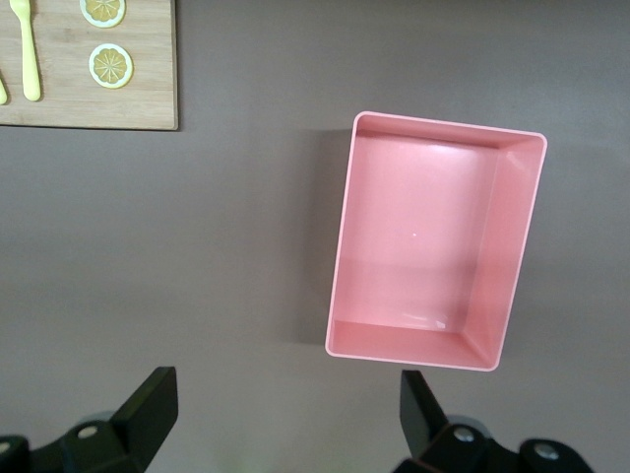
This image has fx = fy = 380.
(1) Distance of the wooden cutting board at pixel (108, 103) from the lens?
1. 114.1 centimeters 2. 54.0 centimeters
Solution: 2
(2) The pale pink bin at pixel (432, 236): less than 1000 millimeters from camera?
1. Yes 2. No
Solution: 1
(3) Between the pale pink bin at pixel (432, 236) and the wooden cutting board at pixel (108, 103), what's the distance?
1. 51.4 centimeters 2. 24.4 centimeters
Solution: 1
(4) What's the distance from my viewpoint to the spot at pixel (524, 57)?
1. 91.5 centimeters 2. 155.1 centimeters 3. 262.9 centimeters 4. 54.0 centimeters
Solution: 4
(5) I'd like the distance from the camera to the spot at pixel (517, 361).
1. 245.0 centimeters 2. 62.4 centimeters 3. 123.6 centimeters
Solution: 2
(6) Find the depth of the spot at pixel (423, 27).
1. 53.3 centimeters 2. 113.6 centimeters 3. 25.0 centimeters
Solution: 1
